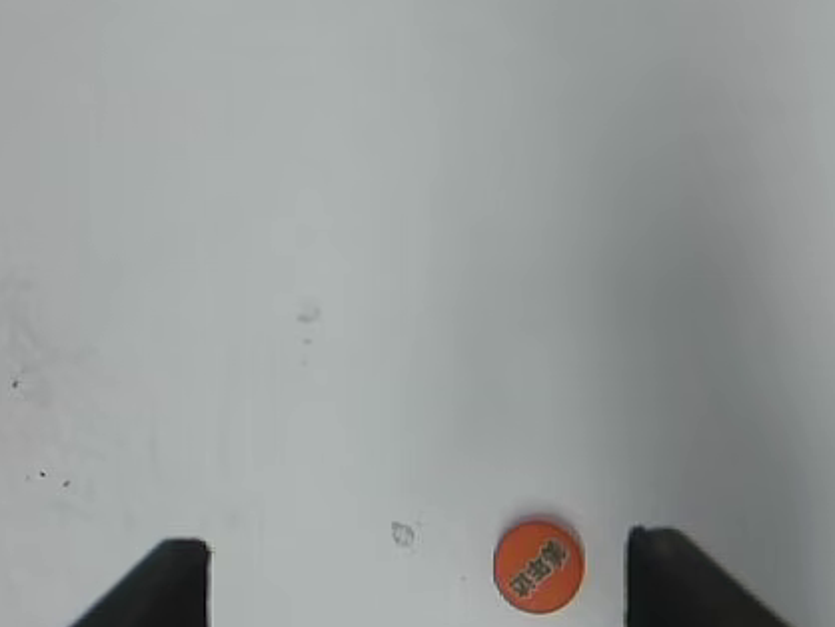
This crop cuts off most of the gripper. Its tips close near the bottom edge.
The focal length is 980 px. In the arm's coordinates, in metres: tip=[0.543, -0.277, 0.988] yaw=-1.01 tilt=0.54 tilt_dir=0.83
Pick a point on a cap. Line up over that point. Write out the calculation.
Cap: pixel (538, 568)
Where the gripper would land: (504, 537)
Error right in the image ≈ 0.011 m
Error up in the image ≈ -0.009 m
Image right, in the arm's axes = (cos(yaw), sin(yaw)) = (cos(-1.01), sin(-1.01)) = (0.532, -0.847)
Image up, in the arm's axes = (-sin(yaw), cos(yaw)) = (0.847, 0.532)
Move = error right · image right + error up · image up = 0.011 · (0.532, -0.847) + (-0.009) · (0.847, 0.532) = (-0.002, -0.014) m
Target = tip + move = (0.543, -0.277) + (-0.002, -0.014) = (0.541, -0.291) m
Distance to move = √((-0.002)² + (-0.014)²) = 0.014 m
Lined up before moving (within 0.02 m)? 0.014 < 0.02, so yes
